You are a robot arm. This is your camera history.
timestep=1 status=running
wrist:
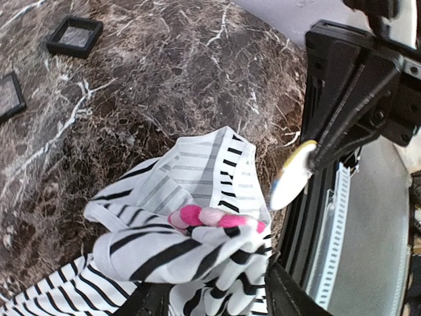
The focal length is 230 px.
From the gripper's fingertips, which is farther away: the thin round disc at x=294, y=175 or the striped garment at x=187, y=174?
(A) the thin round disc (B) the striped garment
(B)
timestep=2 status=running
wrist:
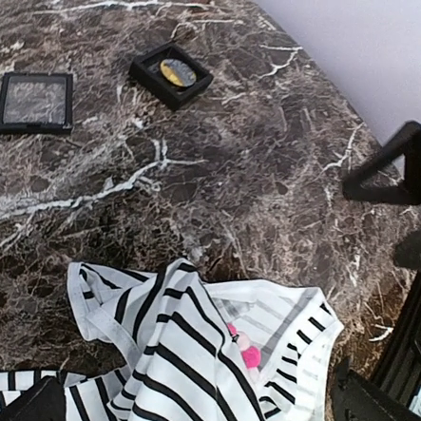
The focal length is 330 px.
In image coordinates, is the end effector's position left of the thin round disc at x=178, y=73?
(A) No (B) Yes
(A)
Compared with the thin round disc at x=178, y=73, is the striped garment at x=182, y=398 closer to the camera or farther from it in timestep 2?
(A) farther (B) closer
(B)
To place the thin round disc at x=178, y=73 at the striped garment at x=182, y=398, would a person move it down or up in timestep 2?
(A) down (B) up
(A)
